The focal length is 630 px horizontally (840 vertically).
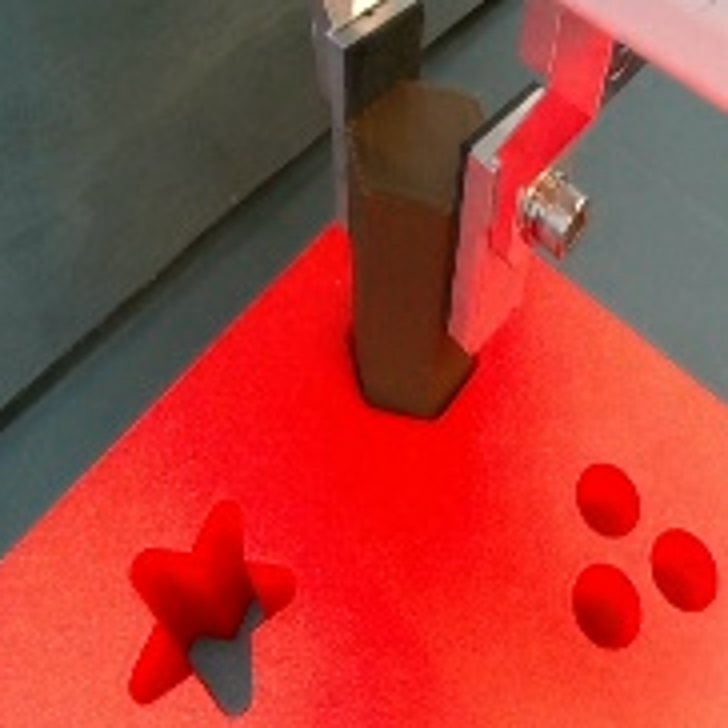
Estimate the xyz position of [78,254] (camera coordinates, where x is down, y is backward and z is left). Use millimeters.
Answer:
(-29, -226, 102)

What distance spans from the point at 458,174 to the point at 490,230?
0.042 ft

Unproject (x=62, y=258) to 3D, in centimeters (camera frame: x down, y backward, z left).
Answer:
(-2.8, -22.4, 10.6)

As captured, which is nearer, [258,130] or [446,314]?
[446,314]

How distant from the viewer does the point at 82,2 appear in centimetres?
22.2

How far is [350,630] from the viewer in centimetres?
13.6

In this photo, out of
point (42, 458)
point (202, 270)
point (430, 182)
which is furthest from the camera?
point (202, 270)

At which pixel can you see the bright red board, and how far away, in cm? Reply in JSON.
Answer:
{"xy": [326, 726], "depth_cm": 12.7}

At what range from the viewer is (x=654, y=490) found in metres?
0.149

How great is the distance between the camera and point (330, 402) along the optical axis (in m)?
0.163

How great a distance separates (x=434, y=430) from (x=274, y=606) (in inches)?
1.99

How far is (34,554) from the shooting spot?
147 mm

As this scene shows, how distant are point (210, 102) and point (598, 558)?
19.1 centimetres

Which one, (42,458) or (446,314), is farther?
(42,458)

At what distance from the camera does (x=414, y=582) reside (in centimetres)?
14.0

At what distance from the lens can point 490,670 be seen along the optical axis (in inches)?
5.15

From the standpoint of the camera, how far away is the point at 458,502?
5.85 inches

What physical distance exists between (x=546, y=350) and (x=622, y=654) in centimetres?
6.2
